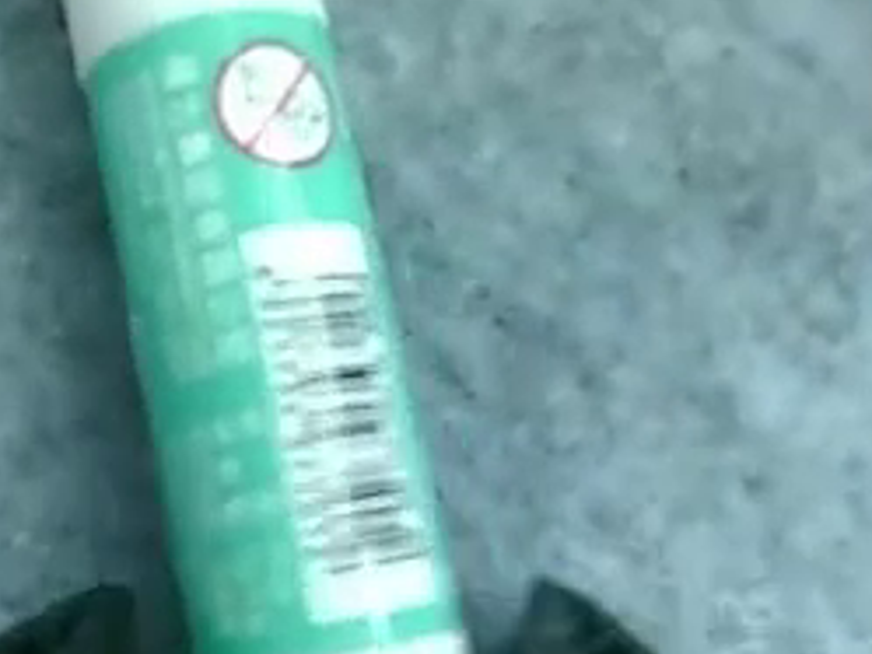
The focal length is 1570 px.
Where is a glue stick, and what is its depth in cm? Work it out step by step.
Pixel: (246, 340)
Endpoints: (132, 321), (387, 274)
Size in the image = sqrt((387 - 132)^2 + (321 - 274)^2) = 259 px
True size: about 2.0 cm
Distance from the camera = focal length * true size / size in the image = 1570 * 2.0 / 259 = 12.1 cm
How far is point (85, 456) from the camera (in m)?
0.125
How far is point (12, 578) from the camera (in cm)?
12.3
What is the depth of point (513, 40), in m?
0.137
